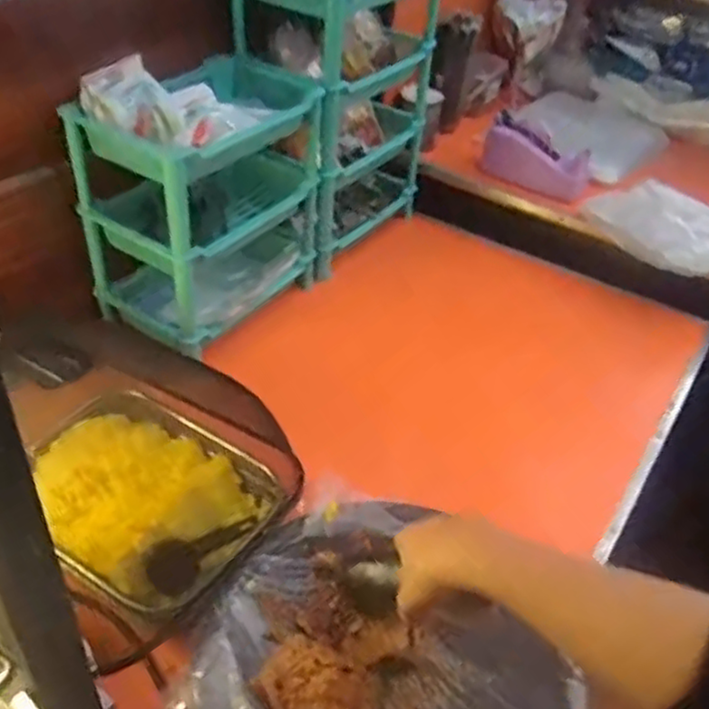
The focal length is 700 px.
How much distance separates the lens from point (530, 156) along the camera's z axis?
4.247 feet

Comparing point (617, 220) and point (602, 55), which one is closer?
point (617, 220)

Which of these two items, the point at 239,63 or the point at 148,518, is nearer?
the point at 148,518

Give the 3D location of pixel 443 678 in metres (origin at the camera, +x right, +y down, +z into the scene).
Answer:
(0.083, 0.301, 0.648)

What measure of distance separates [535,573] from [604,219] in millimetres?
906

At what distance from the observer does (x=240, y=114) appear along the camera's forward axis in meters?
0.929

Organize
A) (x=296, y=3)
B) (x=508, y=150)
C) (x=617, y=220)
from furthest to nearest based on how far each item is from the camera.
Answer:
(x=508, y=150) → (x=617, y=220) → (x=296, y=3)

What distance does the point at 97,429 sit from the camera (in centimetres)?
84.2

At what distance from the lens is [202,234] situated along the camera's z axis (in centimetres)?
105.1

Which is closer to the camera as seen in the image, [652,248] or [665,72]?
[652,248]

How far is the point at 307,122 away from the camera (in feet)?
3.415

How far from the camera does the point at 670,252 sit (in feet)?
3.771

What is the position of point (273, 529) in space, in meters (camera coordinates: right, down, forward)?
(-0.087, 0.186, 0.743)

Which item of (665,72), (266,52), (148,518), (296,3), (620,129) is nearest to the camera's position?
(148,518)

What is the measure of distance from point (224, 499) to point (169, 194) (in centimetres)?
36.9

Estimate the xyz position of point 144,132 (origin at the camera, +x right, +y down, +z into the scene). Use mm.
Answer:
(-259, -273, 859)

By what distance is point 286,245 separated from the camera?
1.198 meters

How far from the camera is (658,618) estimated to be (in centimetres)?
40.7

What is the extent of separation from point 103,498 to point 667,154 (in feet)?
5.028

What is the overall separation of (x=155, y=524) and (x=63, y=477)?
0.132 metres

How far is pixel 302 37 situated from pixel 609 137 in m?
1.027

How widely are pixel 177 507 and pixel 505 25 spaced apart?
54.23 inches

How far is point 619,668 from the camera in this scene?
0.414 m
